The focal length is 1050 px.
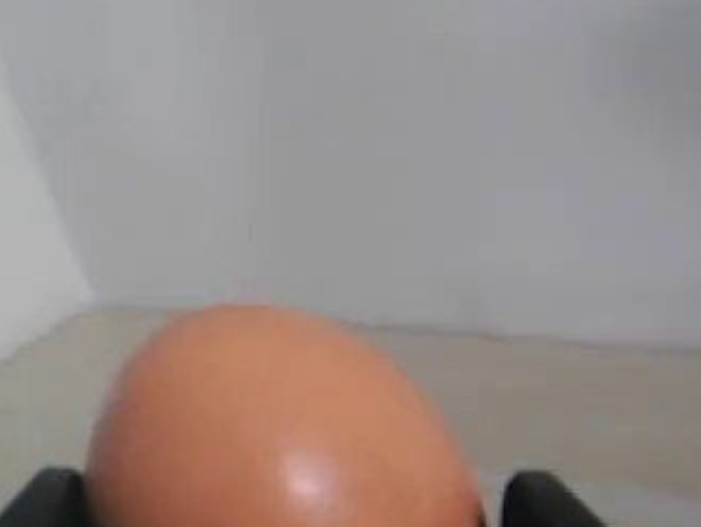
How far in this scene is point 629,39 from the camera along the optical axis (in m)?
0.476

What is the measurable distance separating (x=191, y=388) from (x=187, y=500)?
0.011 m

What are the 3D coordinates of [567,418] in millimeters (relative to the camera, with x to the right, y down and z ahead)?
(105, 76, 521)

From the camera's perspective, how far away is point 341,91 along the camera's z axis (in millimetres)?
618

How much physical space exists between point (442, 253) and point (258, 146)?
0.504 feet

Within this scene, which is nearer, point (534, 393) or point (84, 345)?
point (534, 393)

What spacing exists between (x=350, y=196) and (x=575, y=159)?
171 millimetres

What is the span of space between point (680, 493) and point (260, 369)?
1.220ft

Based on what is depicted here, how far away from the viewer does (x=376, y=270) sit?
677 mm

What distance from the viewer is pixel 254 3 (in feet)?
2.074

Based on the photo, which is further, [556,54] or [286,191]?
[286,191]

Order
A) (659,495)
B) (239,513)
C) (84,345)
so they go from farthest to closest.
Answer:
(84,345)
(659,495)
(239,513)

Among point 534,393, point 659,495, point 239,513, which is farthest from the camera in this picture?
point 534,393

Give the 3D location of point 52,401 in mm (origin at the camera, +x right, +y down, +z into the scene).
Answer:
(-226, 105, 793)

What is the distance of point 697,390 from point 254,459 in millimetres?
445

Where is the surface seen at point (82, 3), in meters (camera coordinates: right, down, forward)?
(-0.193, -0.188, 0.757)

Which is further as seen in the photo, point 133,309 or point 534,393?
point 133,309

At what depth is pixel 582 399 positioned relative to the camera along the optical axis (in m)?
0.534

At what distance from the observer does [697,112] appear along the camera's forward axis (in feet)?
1.545

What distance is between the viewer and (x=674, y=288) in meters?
0.527

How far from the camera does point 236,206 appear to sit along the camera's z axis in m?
0.752

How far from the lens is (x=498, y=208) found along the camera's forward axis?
1.901ft
